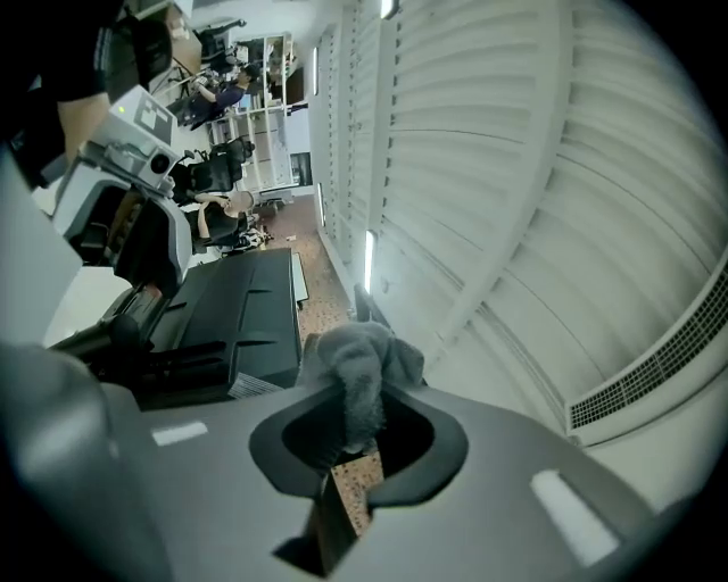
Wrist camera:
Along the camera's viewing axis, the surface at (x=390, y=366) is 0.1m out.
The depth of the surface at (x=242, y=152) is 2.3m.
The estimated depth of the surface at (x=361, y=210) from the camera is 3.0m.
